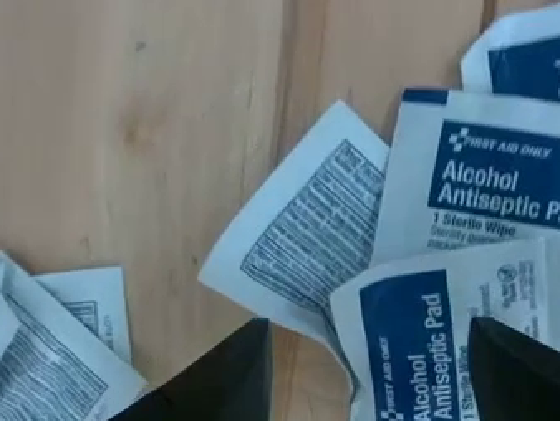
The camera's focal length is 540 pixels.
### If the white alcohol pad packet at 512,166 slid sideways at a constant speed, which way, right or left, would get it out of the photo later? Return JSON.
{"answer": "left"}

### In this photo, which way should my eyes move to go from the white alcohol pad packet at 512,166 to the wipe packet at 406,307, right or left? Return JSON.
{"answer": "left"}

### If the image were rotated by two quarter turns, would the wipe packet at 406,307 sit on the left or right? Return JSON.
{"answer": "left"}

